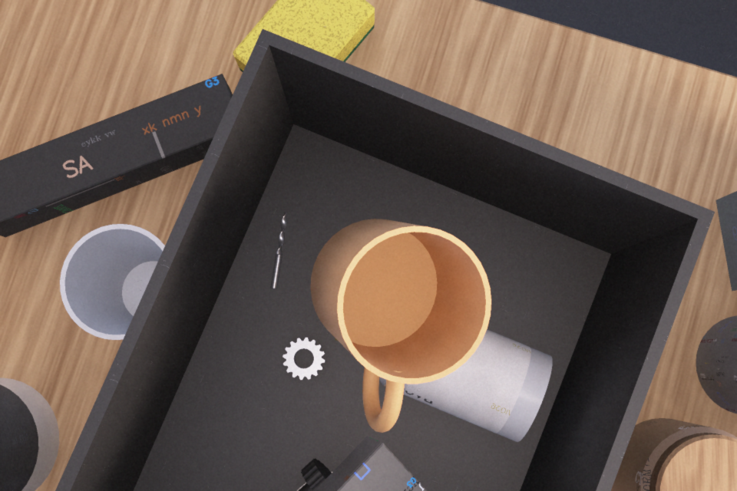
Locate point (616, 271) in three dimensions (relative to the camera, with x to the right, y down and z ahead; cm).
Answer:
(16.7, 1.7, 59.8)

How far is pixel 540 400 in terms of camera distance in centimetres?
56.2

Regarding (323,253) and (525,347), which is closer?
(323,253)

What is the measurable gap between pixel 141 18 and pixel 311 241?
0.21 metres

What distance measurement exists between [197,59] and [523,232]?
0.882 feet

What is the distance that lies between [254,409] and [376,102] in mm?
243

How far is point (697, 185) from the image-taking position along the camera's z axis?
0.65m

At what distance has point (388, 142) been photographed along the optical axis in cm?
58.2

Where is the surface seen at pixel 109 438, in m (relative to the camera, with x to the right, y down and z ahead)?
(-0.142, 0.105, 0.487)

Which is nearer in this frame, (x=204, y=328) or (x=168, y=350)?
(x=168, y=350)

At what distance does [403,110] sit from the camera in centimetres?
49.8

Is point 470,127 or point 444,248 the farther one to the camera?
point 444,248

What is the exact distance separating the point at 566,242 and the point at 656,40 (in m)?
0.56

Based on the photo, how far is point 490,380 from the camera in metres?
0.56

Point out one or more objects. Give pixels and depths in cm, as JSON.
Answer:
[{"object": "cup", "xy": [108, 278], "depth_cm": 60.4}, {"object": "gear", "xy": [293, 353], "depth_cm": 61.2}]

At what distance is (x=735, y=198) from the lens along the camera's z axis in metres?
0.61

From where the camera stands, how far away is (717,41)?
1.04 meters

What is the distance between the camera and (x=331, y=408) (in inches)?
24.47
